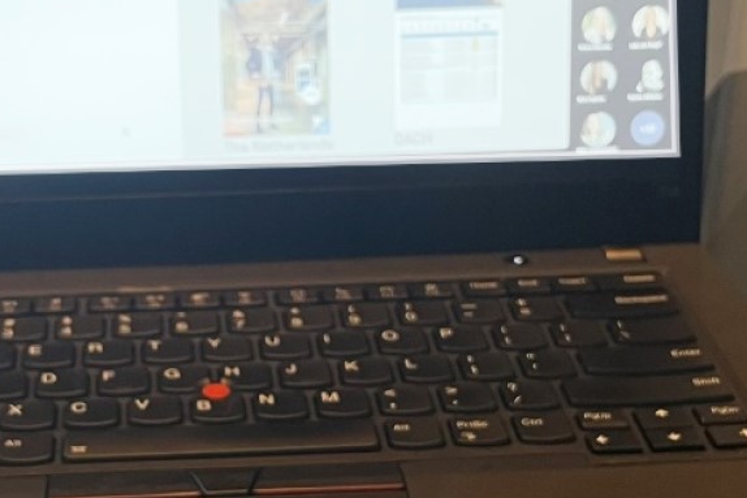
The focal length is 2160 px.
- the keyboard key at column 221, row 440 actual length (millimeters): 91
